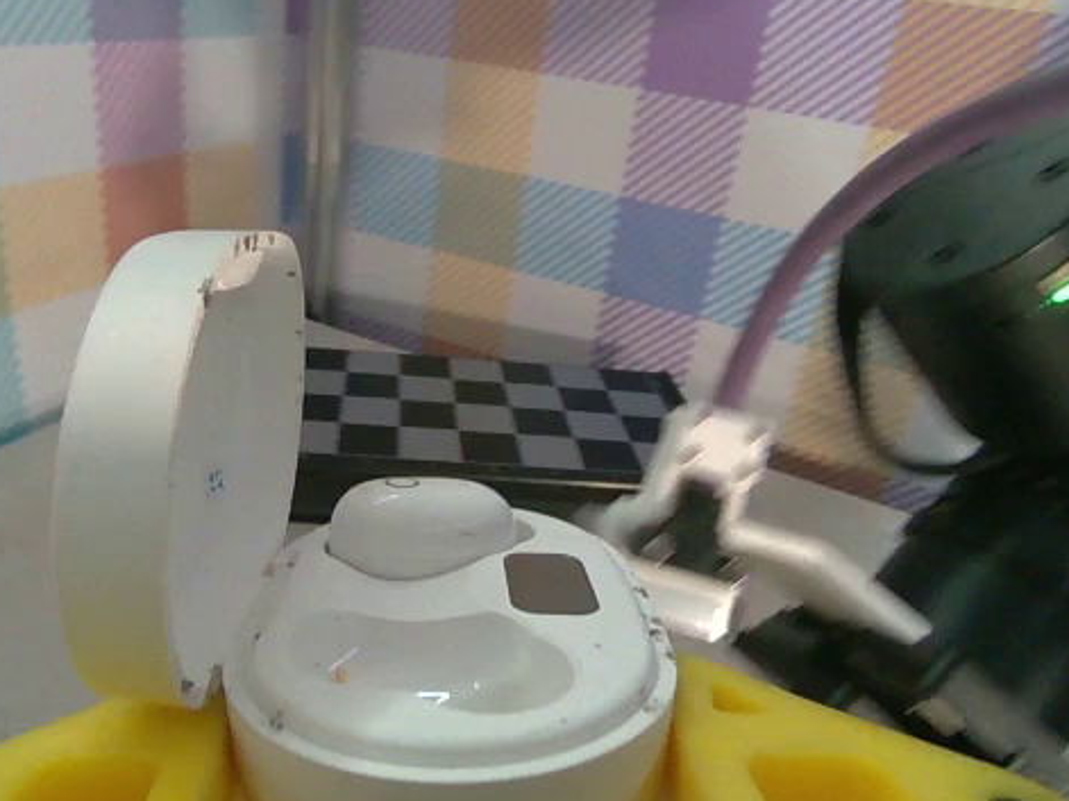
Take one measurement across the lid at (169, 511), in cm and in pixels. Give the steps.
Real span ~ 3.5 cm
Endpoints: (146, 698), (205, 232)
Apparent span = sqrt((205 - 146)**2 + (698 - 232)**2) = 470 px
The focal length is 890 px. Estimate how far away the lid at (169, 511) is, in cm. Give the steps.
Distance = focal length * real span / apparent span = 890 * 3.5 / 470 = 6.6 cm
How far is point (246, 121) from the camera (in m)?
0.78
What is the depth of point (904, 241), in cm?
20.3
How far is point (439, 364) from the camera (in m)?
0.70
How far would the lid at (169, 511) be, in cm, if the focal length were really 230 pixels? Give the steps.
Distance = focal length * real span / apparent span = 230 * 3.5 / 470 = 1.7 cm
